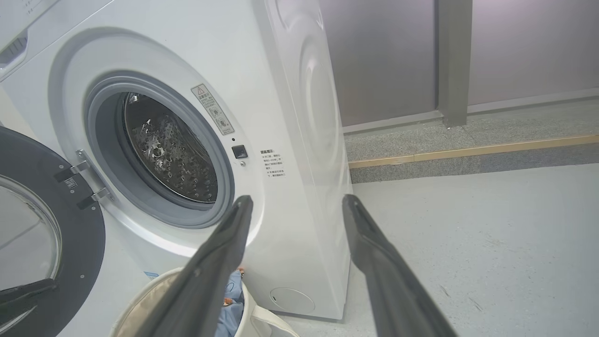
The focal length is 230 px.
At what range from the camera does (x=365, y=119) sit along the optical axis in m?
1.259

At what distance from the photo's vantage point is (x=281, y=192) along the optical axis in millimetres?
375

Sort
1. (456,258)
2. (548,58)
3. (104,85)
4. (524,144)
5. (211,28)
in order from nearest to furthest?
(211,28), (104,85), (456,258), (524,144), (548,58)

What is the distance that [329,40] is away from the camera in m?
1.122

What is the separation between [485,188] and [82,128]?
1.175 meters

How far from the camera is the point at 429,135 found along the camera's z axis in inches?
41.05

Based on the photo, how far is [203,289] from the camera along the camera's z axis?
6.5 centimetres

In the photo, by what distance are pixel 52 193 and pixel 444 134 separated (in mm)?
1278

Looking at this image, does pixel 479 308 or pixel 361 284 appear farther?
pixel 361 284

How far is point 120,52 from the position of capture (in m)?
0.342

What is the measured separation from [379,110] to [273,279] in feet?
3.388

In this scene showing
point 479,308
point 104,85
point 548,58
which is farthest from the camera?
point 548,58

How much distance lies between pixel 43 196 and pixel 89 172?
0.092 m

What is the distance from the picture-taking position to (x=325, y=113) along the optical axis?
525 millimetres

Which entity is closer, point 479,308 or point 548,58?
point 479,308

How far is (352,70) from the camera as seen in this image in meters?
1.171

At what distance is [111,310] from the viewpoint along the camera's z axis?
2.461 ft

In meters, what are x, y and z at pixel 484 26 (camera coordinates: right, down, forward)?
(0.768, -0.580, 0.909)

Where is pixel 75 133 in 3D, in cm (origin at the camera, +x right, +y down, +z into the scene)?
(-46.3, -7.2, 46.6)

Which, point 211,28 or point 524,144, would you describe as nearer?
point 211,28

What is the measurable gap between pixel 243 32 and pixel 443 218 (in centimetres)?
78.9

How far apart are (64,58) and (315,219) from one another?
0.503 m

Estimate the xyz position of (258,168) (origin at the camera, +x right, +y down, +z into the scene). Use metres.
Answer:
(-0.064, 0.001, 0.374)
